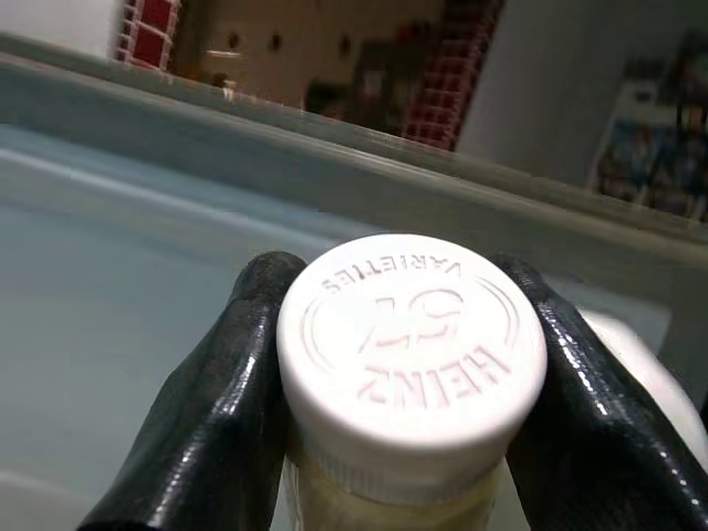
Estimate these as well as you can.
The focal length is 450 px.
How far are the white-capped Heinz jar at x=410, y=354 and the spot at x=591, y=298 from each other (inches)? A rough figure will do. The Euclidean distance from the white-capped Heinz jar at x=410, y=354 to the spot at x=591, y=298 measures 7 in.
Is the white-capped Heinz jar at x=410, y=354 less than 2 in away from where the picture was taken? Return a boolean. False
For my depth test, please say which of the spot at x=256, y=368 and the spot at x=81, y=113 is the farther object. Depth comparison of the spot at x=256, y=368 and the spot at x=81, y=113: the farther is the spot at x=81, y=113.
